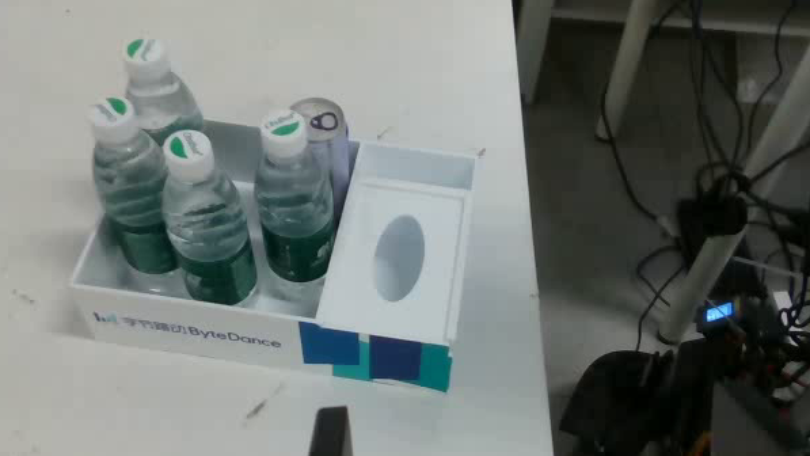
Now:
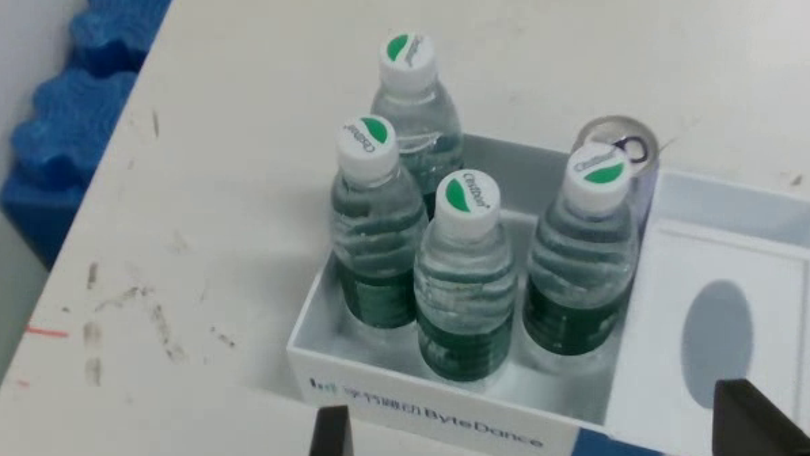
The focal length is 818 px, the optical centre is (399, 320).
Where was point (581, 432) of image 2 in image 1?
[300, 325]
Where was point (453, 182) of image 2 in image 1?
[175, 139]
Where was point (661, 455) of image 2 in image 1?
[357, 335]
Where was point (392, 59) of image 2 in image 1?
[131, 56]
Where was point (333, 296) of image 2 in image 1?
[113, 253]
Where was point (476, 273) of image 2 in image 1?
[205, 207]
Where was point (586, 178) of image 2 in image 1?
[273, 132]
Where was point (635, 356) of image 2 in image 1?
[340, 271]
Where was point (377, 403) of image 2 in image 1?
[151, 328]
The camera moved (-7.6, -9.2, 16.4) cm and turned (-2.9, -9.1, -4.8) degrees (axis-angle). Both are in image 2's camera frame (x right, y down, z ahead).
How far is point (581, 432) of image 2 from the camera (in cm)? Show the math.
Match in image 1: (300, 325)
Lens distortion: small
Without the rotation = (300, 325) rotated by (2.9, 9.1, 4.8) degrees = (432, 281)
Shift in y = 281 − 432 = -151 px
Pixels from centre = 281 − 320 = -39 px
Depth = (focal length × move down − pixels from centre × move ahead) ÷ shift = (818 × (-9.2) − (-39) × 16.4) ÷ (-151) = (-7525.6 − (-639.6)) ÷ (-151) = -6886 ÷ (-151) = 45.6 cm
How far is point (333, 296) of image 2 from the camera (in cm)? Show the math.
Match in image 1: (113, 253)
Lens distortion: small
Without the rotation = (113, 253) rotated by (2.9, 9.1, 4.8) degrees = (259, 197)
Shift in y = 197 − 296 = -99 px
Pixels from centre = 197 − 320 = -123 px
Depth = (focal length × move down − pixels from centre × move ahead) ÷ shift = (818 × (-9.2) − (-123) × 16.4) ÷ (-99) = (-7525.6 − (-2017.2)) ÷ (-99) = -5508.4 ÷ (-99) = 55.6 cm
